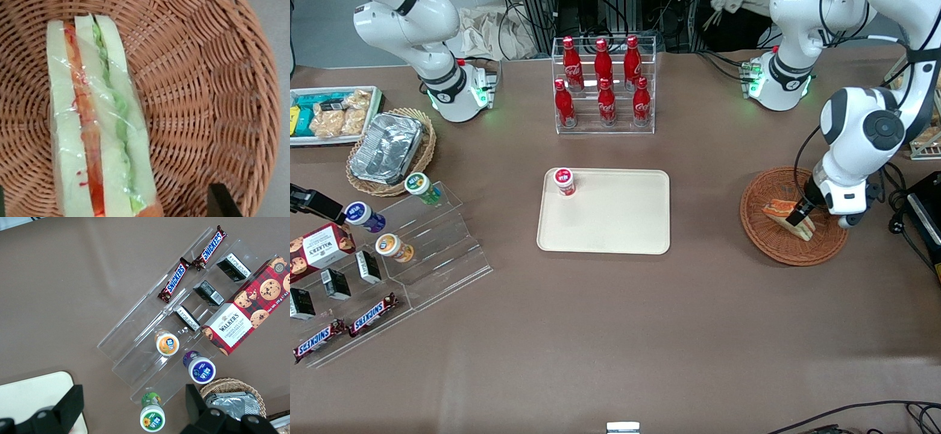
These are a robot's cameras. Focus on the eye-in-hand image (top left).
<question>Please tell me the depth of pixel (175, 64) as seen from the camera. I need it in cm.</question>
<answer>26.6</answer>
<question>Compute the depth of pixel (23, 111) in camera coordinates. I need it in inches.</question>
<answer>10.8</answer>
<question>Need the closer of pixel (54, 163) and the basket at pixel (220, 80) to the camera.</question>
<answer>pixel (54, 163)</answer>
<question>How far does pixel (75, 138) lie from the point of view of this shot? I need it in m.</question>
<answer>0.182</answer>
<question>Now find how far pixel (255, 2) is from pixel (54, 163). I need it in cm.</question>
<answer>19.1</answer>
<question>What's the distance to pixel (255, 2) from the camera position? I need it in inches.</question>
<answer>10.5</answer>
